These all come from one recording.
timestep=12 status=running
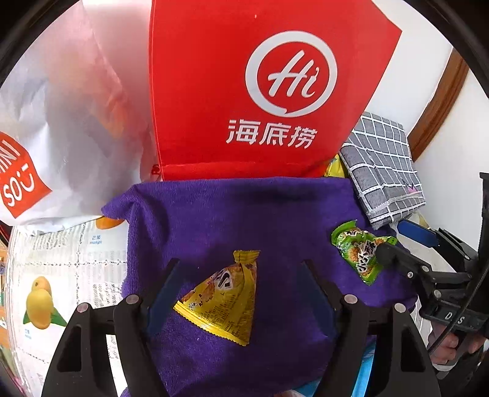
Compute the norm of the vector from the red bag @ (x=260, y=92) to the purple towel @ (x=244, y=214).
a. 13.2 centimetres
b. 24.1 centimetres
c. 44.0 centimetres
a
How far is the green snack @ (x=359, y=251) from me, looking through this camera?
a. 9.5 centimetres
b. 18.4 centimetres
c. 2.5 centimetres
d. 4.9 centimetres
b
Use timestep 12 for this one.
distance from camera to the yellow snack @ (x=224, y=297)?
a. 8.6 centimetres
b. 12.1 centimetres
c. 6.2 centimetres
b
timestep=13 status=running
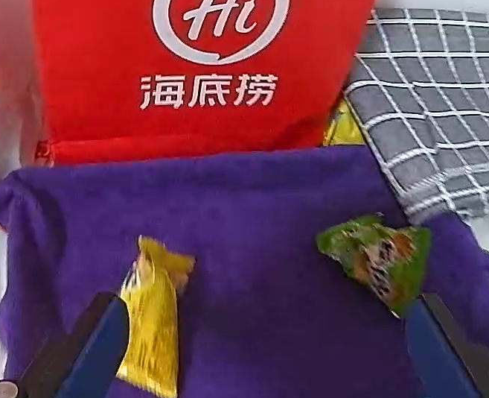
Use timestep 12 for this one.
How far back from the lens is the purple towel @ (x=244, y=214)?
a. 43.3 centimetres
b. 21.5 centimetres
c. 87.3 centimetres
b
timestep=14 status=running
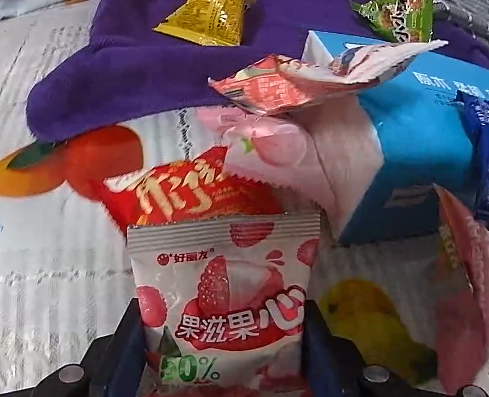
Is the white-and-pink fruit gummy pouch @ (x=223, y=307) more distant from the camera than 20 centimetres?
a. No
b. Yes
a
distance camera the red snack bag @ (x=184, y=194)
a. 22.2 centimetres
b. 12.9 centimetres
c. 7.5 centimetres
b
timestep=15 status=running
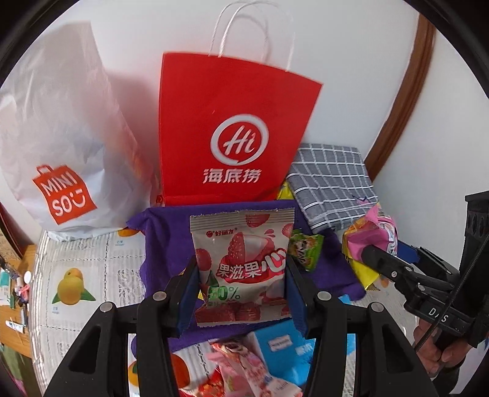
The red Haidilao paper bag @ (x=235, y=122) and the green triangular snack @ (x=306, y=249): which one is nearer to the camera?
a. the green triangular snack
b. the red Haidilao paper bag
b
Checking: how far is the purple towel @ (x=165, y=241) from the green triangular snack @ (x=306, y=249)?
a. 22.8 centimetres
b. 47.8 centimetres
a
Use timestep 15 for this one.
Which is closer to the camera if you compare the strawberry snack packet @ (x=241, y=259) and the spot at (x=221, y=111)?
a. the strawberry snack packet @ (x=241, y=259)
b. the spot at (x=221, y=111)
a
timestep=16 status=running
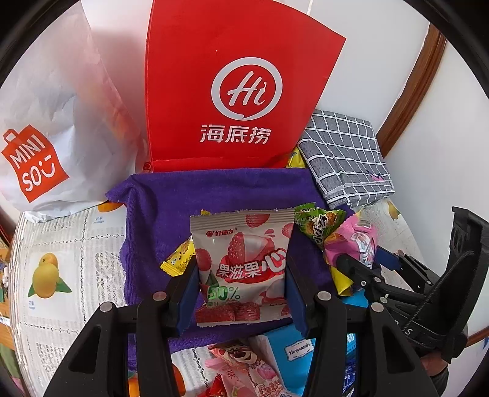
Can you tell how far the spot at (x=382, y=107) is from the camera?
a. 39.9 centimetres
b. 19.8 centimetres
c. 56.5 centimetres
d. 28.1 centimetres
a
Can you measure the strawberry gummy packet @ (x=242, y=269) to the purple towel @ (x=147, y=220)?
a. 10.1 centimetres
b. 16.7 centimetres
b
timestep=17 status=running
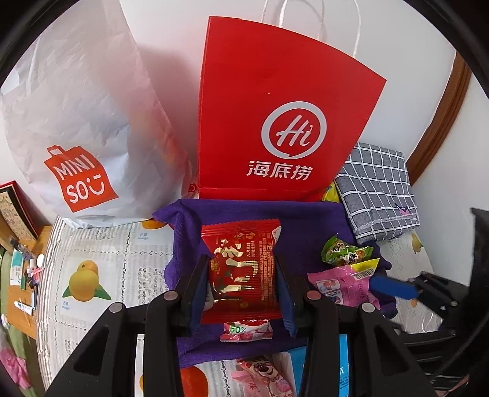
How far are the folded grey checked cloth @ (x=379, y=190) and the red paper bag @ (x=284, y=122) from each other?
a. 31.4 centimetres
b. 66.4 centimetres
a
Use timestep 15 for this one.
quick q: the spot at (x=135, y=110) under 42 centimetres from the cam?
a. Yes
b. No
a
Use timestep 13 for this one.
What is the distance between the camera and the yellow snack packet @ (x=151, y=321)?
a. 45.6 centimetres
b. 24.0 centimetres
b
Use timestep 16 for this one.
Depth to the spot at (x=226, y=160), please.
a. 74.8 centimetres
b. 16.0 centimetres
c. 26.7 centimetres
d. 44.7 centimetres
c
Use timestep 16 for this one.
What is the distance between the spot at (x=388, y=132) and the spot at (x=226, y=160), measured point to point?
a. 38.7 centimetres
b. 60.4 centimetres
b
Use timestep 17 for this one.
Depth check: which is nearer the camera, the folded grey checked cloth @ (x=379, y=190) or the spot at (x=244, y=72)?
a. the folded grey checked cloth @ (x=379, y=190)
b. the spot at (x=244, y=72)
b
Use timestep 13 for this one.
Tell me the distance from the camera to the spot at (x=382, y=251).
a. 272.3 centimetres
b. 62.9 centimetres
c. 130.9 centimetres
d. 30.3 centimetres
d
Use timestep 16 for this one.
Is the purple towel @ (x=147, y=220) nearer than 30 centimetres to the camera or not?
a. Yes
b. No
a
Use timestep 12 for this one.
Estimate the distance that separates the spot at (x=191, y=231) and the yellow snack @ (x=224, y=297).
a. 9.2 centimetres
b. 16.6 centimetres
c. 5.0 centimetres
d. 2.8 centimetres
a
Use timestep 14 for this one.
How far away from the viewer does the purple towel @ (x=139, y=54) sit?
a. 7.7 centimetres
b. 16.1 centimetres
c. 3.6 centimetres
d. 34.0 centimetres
b
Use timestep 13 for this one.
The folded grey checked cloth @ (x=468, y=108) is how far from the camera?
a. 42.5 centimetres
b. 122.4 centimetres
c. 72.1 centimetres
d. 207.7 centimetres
a
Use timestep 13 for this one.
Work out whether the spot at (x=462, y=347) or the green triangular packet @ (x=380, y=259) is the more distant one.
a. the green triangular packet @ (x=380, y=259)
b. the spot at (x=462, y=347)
a
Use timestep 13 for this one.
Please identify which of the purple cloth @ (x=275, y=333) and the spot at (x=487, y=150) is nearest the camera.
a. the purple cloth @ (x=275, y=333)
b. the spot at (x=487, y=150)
a
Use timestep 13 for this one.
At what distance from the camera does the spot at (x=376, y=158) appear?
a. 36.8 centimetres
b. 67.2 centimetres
a
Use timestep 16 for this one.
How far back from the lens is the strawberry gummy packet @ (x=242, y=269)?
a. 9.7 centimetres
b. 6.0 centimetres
a
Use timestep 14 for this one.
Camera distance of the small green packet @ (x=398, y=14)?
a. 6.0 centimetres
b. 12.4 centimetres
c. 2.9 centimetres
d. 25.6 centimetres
d
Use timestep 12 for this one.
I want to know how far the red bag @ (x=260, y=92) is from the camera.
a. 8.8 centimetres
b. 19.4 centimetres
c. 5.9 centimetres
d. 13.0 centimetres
d
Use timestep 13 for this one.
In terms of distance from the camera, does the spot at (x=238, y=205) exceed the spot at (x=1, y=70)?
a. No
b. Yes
b
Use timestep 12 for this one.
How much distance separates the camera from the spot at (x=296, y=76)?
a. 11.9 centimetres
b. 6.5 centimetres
a
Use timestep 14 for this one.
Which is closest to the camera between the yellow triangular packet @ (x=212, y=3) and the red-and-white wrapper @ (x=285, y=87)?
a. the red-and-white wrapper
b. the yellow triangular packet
a
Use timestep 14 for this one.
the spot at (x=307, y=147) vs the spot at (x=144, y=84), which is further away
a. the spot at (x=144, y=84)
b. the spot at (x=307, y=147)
a
